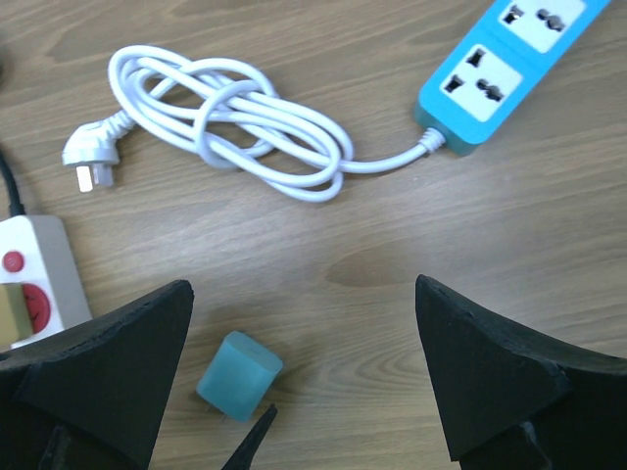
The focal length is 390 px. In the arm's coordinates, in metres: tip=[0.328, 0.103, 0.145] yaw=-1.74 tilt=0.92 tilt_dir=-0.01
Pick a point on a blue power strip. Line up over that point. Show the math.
Blue power strip: at (509, 60)
Where the gripper would land: (344, 269)
Error right in the image ≈ 0.100 m
Error up in the image ≈ 0.120 m
Image right, in the arm's axes = (cos(yaw), sin(yaw)) = (cos(-1.74), sin(-1.74)) = (-0.168, -0.986)
Image up, in the arm's axes = (-sin(yaw), cos(yaw)) = (0.986, -0.168)
Move = error right × image right + error up × image up = 0.100 × (-0.168, -0.986) + 0.120 × (0.986, -0.168) = (0.102, -0.119) m
Goal = tip + move = (0.328, 0.103) + (0.102, -0.119) = (0.430, -0.016) m
Distance to move = √(0.102² + (-0.119)²) = 0.157 m
Already lined up (within 0.02 m)? 0.157 ≥ 0.02, so no
